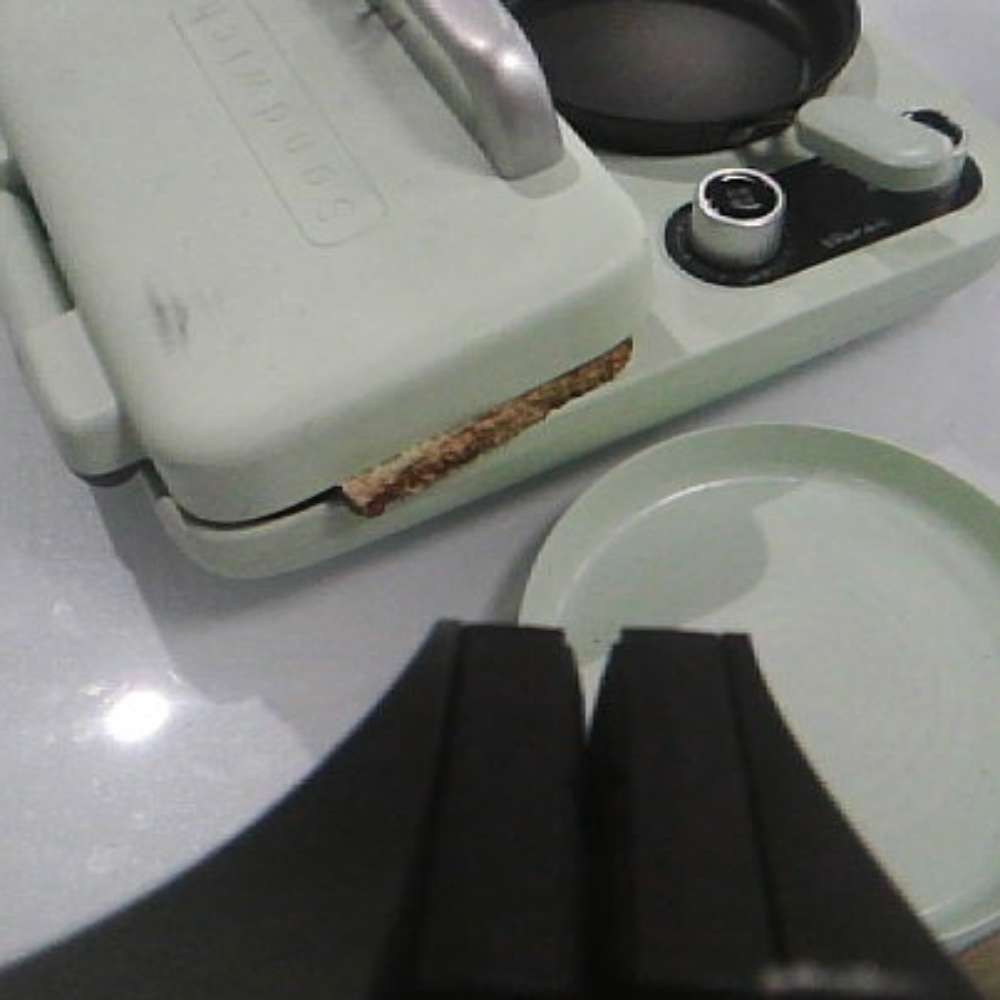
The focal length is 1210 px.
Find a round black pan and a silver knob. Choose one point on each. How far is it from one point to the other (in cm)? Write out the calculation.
Round black pan: at (683, 26), depth: about 54.3 cm
Silver knob: at (738, 204), depth: about 42.8 cm
Gap in the image plane: about 10.2 cm
Depth gap = 54.3 - 42.8 = 11.5 cm
Total distance = sqrt(gap in the image plane^2 + depth gap^2) = sqrt(10.2^2 + 11.5^2) = 15.4 cm
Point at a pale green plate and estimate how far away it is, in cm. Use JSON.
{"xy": [921, 633], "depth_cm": 40.6}
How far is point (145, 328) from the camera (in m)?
0.356
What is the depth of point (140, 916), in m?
0.069
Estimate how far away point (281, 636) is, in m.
0.406
